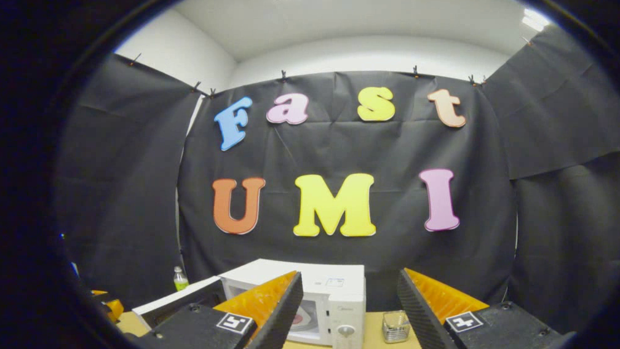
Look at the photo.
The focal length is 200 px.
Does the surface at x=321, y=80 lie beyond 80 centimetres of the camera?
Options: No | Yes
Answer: Yes
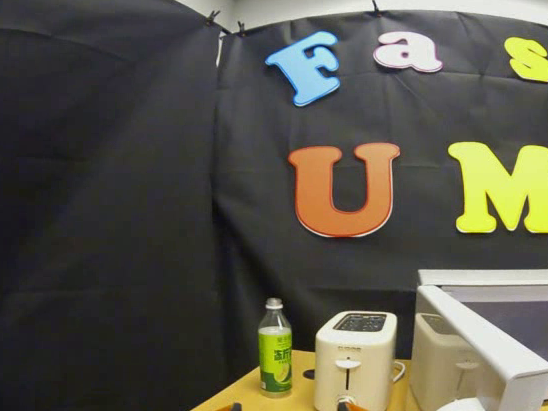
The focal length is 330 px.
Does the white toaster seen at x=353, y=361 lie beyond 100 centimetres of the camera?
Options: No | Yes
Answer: No
